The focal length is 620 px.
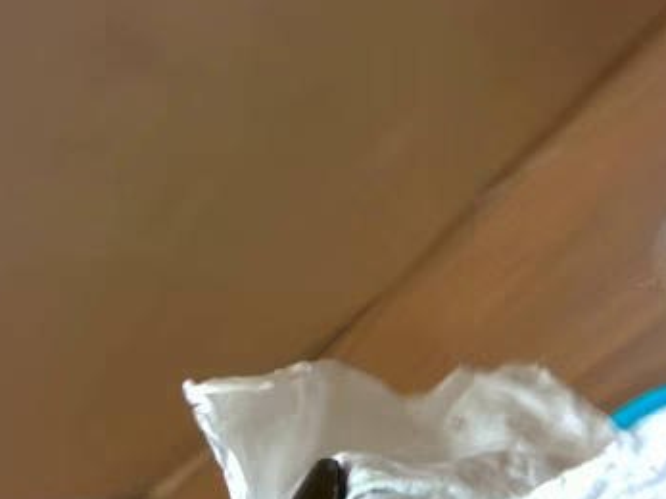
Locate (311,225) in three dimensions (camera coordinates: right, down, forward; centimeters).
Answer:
(-1.5, -1.8, 46.5)

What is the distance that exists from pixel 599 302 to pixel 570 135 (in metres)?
0.12

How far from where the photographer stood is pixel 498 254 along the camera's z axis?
47.8cm

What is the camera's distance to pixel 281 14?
1.062 ft

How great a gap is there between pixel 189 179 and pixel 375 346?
254 millimetres

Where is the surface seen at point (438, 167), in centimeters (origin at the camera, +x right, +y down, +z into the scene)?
(7.8, -6.0, 45.8)

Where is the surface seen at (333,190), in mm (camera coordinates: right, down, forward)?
(0, -41, 444)

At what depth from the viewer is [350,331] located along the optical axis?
598mm

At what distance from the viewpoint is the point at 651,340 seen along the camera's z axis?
375mm

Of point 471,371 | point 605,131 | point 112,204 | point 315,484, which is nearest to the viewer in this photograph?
point 315,484

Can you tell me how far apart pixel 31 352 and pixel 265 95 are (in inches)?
11.19

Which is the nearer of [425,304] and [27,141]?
[27,141]

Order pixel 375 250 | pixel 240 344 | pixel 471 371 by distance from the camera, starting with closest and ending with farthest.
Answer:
pixel 471 371 < pixel 375 250 < pixel 240 344

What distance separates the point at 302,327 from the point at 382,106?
25.4 cm

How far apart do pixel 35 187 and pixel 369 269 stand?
274 mm

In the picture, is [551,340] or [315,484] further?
[551,340]

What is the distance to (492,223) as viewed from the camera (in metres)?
0.49

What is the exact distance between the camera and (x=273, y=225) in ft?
1.48

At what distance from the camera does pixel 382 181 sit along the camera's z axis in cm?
45.2

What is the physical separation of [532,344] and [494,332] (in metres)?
0.04

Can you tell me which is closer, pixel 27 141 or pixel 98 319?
pixel 27 141

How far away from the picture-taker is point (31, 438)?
594mm

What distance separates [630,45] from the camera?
1.366ft
